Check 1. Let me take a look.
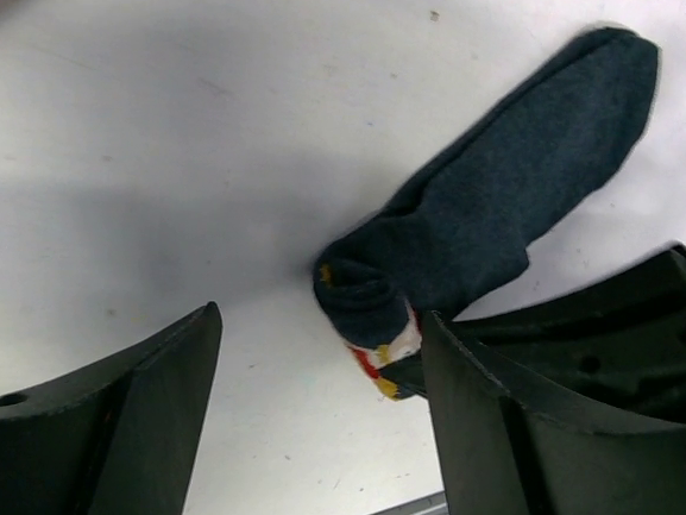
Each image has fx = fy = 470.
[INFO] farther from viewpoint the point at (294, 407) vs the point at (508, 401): the point at (294, 407)
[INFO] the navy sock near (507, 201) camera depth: 21 cm
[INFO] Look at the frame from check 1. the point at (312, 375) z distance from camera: 21 cm
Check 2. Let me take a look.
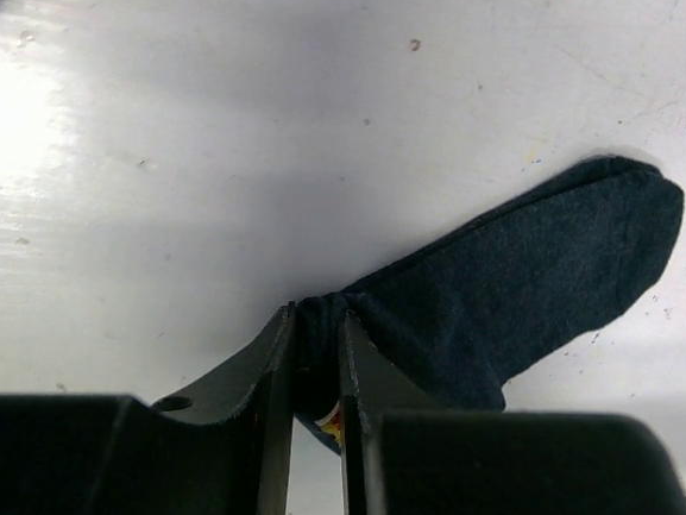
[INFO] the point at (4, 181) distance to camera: 11 cm
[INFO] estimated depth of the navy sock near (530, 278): 18 cm
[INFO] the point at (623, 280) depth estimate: 19 cm
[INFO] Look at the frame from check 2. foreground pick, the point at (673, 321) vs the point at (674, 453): the point at (673, 321)
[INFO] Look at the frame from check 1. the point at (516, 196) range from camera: 21 cm
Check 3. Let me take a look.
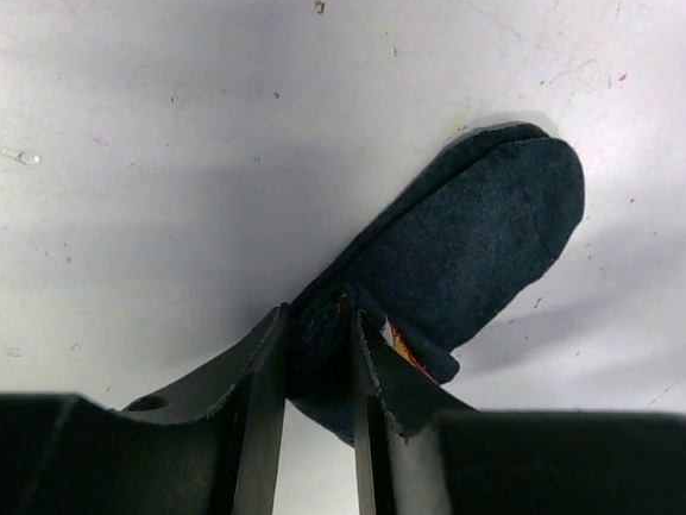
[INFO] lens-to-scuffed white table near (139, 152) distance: 11 cm
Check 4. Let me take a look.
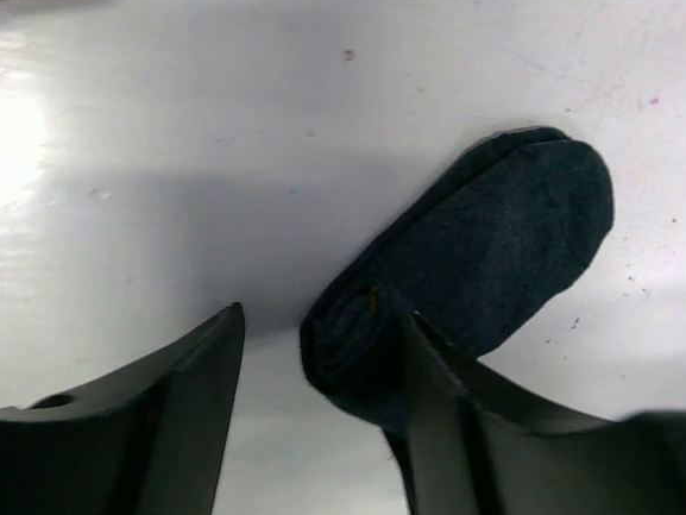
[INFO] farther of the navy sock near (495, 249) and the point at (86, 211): the navy sock near (495, 249)
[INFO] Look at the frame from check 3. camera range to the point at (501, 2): 13 cm
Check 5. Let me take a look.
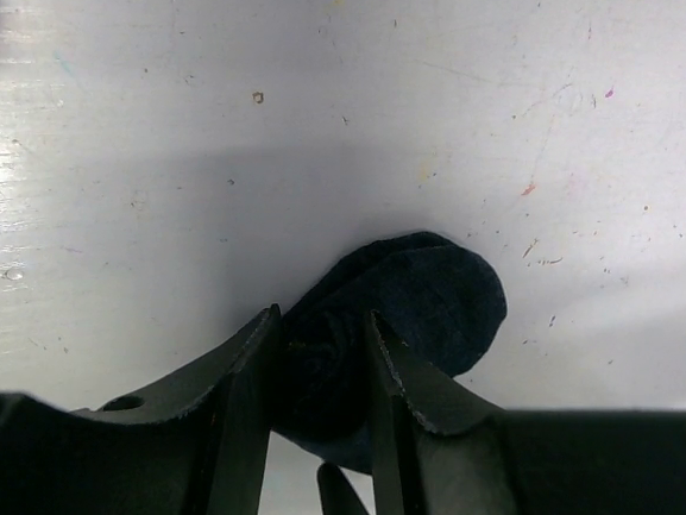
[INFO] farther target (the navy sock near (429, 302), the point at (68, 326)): the navy sock near (429, 302)
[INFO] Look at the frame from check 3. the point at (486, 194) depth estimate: 16 cm
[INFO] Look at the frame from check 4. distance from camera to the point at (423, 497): 11 cm
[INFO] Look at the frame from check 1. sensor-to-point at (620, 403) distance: 17 cm
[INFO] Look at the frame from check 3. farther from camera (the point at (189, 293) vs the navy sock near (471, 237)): the navy sock near (471, 237)
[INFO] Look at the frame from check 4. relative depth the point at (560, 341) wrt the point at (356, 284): 7 cm
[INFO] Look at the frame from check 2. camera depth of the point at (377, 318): 16 cm
